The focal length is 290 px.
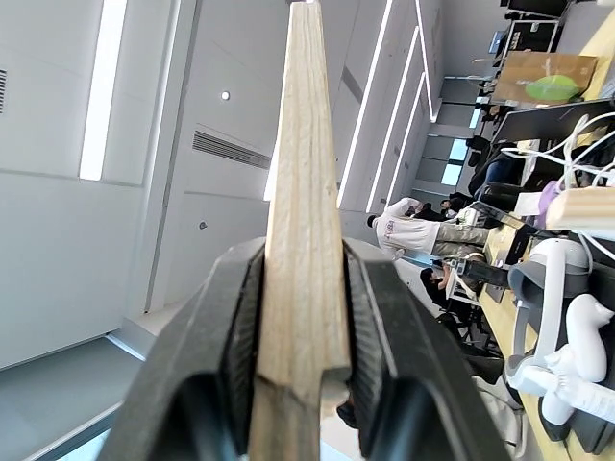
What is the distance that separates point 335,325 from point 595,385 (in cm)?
51.1

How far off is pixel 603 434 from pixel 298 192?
597 mm

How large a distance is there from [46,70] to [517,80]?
6.943ft

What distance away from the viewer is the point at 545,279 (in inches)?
21.53

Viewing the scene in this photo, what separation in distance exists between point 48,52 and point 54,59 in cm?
3.6

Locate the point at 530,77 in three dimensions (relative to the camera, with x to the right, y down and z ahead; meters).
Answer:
(0.785, -0.563, 1.012)

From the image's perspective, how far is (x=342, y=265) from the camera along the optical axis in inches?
3.09

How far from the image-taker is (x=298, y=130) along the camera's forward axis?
110 mm

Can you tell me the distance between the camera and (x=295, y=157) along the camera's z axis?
103mm

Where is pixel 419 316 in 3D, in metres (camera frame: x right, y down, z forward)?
(0.023, 0.016, 0.060)

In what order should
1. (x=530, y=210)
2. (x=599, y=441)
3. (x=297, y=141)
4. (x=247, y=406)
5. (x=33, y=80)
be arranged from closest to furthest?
(x=247, y=406), (x=297, y=141), (x=599, y=441), (x=530, y=210), (x=33, y=80)

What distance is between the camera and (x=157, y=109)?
6.379 feet

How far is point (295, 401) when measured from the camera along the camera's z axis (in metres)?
0.064

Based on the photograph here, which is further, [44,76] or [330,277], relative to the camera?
[44,76]

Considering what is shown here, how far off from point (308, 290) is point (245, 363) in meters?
0.022

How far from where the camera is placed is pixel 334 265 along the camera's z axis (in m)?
0.078

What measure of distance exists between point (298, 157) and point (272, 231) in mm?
33

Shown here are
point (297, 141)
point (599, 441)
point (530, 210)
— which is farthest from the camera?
point (530, 210)

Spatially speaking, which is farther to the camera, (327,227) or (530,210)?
(530,210)

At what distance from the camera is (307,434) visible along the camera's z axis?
62 millimetres

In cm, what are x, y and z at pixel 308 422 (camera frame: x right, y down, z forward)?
(0.1, 3.9, 6.3)

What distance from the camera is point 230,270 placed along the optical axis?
7.2 centimetres

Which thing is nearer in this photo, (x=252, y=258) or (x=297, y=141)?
(x=252, y=258)
